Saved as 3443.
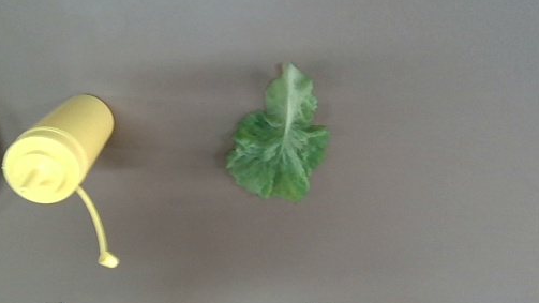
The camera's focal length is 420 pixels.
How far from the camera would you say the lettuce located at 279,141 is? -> about 19.6 inches
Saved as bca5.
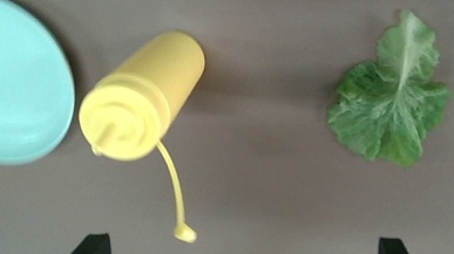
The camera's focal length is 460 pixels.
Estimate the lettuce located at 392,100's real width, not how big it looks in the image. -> about 4.3 inches
